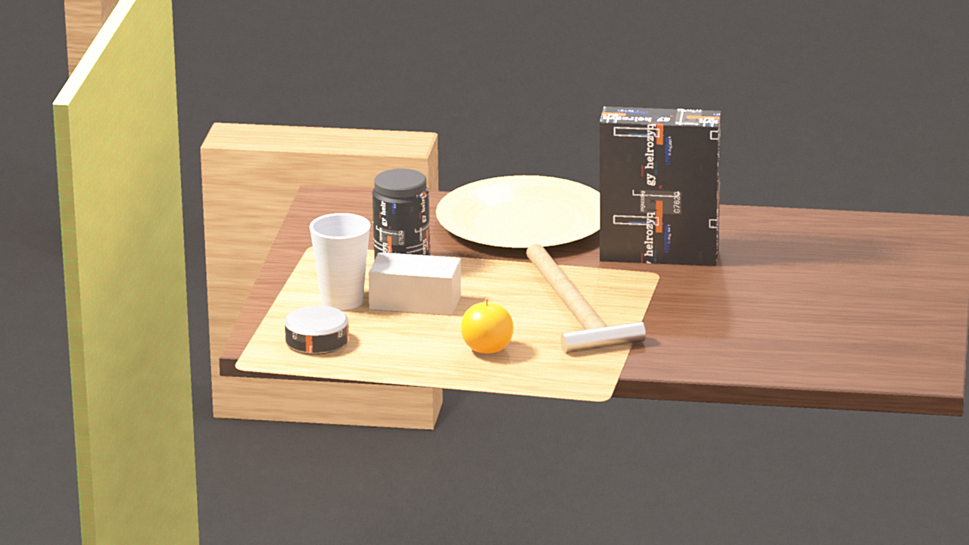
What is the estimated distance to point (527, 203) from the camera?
534.4cm

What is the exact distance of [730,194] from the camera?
766.8cm

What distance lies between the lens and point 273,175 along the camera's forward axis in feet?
21.511

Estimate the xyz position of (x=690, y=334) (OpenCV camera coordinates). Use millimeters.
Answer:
(274, 83, 4958)

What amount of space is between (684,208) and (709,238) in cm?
5.6

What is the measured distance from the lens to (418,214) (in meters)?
5.096

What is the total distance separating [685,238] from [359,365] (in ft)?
1.760

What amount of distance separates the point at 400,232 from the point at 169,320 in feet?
1.643

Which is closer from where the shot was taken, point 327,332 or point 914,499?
point 327,332

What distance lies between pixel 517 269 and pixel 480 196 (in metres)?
0.234

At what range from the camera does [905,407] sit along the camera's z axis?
4802mm

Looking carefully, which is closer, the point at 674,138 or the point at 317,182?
the point at 674,138

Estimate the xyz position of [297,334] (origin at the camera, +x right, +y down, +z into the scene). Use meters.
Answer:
(-0.247, 0.082, 4.907)

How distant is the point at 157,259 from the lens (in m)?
5.335

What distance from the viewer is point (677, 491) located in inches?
256.24

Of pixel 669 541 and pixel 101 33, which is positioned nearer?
pixel 101 33

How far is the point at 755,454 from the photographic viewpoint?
6630 mm
